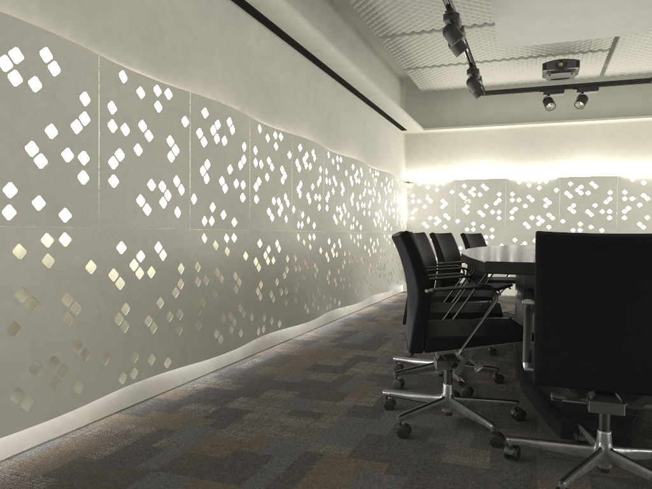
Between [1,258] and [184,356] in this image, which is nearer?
[1,258]

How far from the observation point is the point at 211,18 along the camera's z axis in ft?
9.70

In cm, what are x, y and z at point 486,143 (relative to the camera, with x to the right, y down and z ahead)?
(197, -124, 693)

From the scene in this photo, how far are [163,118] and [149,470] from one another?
1.48 meters

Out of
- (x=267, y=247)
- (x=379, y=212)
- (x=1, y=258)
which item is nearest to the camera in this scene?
(x=1, y=258)

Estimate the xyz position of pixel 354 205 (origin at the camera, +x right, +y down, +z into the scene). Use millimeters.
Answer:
(257, -355, 5118)

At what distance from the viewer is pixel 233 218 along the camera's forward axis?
311 cm

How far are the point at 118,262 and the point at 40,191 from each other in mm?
437

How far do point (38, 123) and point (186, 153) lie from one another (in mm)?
846

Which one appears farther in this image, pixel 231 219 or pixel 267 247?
pixel 267 247

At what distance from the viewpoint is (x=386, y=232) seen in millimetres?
6298

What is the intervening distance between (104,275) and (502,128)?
5701mm

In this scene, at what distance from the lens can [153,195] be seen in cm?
242

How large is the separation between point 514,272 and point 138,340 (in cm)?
153

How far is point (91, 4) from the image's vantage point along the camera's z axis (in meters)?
2.17

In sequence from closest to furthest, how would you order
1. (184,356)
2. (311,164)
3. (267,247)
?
(184,356)
(267,247)
(311,164)

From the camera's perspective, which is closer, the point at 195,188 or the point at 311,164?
the point at 195,188

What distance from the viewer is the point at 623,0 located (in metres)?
3.39

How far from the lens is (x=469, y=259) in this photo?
89.3 inches

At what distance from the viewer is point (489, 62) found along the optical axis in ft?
18.8

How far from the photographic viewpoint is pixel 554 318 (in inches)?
64.2

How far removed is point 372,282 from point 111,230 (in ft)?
12.6

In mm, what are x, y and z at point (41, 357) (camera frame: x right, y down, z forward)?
(-952, 377, 1886)
